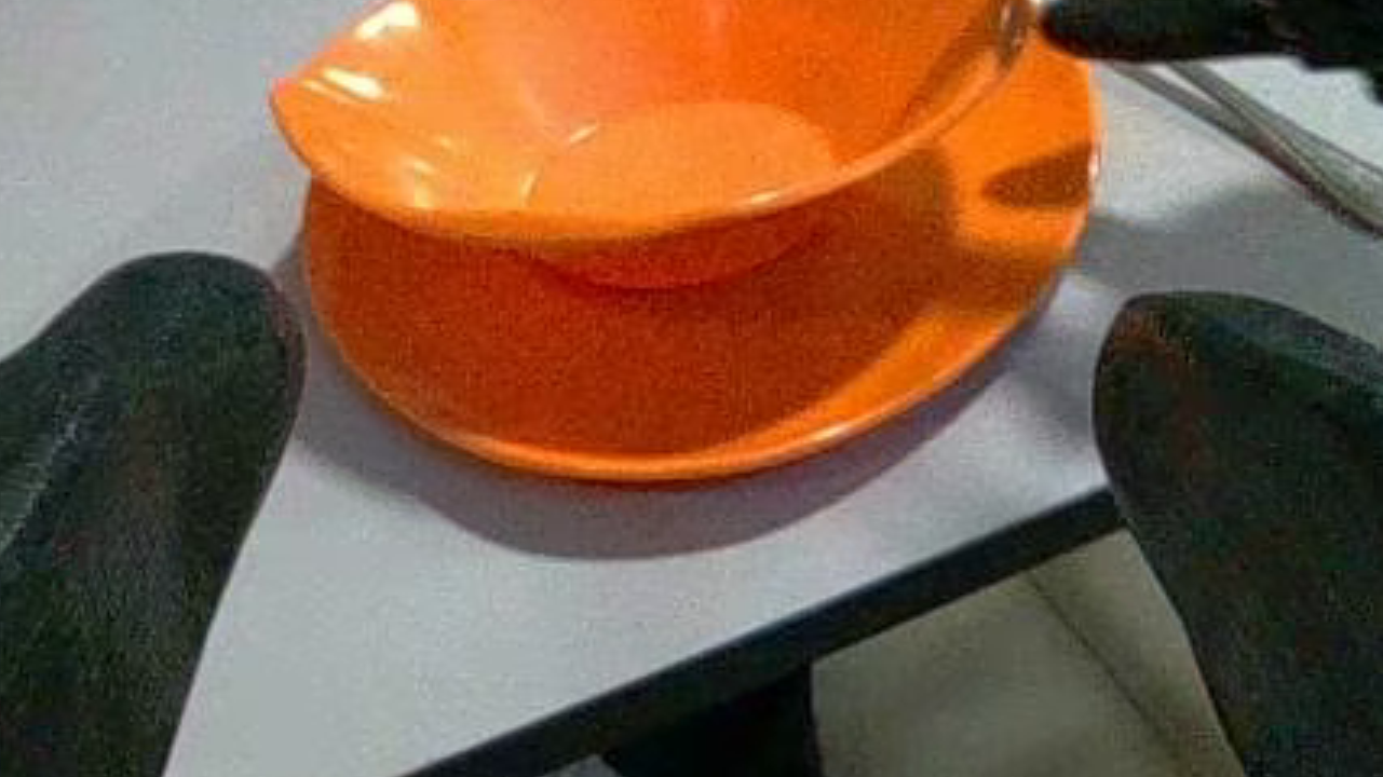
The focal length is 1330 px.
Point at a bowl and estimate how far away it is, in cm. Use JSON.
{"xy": [639, 92], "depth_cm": 39.2}
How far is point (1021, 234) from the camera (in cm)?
31.3
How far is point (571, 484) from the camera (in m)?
0.29
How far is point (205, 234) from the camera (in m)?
0.40
